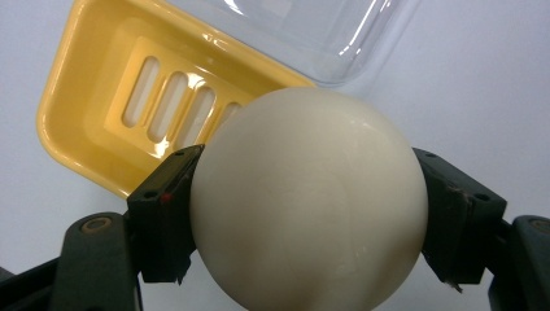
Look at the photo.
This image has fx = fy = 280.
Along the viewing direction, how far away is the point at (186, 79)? 6.0 inches
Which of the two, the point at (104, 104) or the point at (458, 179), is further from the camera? the point at (104, 104)
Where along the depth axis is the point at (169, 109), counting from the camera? 6.2 inches
